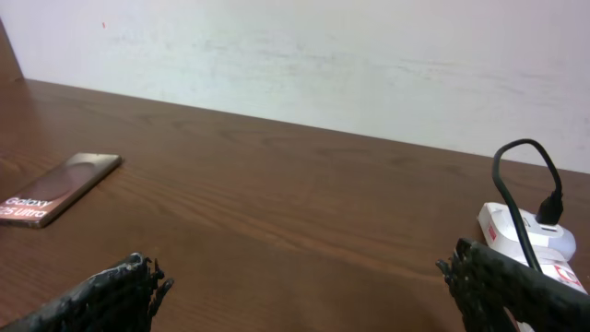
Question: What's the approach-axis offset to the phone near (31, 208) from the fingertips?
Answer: 22.3 centimeters

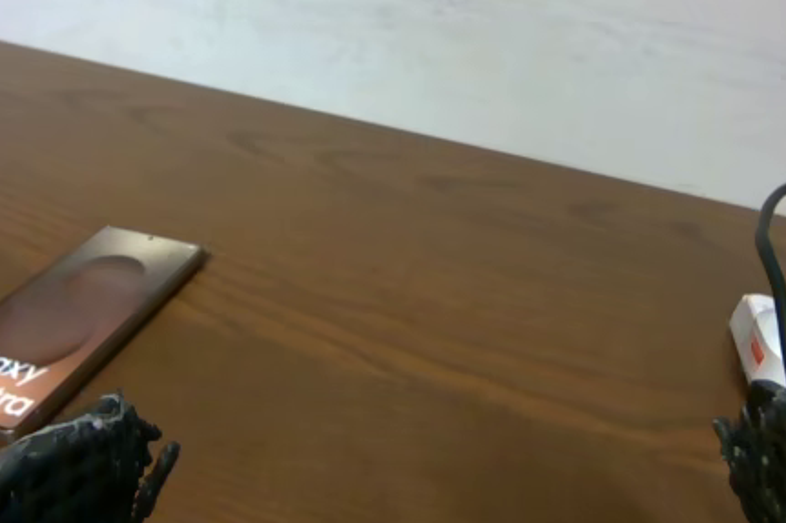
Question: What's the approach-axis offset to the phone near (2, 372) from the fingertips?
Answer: 15.9 centimeters

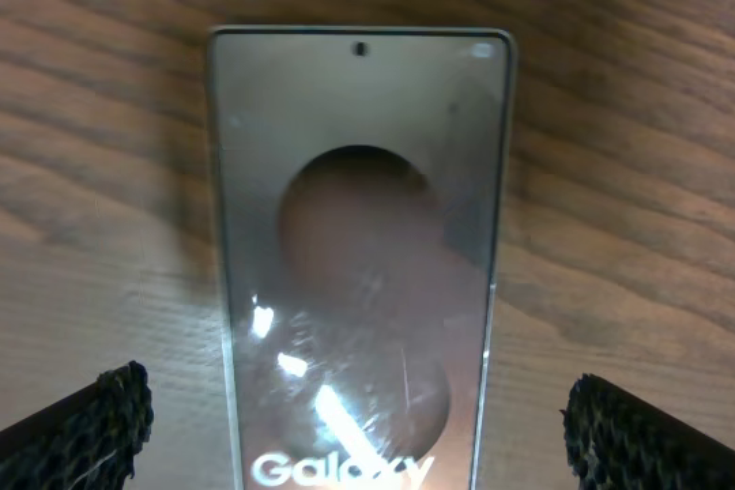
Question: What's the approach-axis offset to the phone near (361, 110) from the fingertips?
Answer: 4.4 centimeters

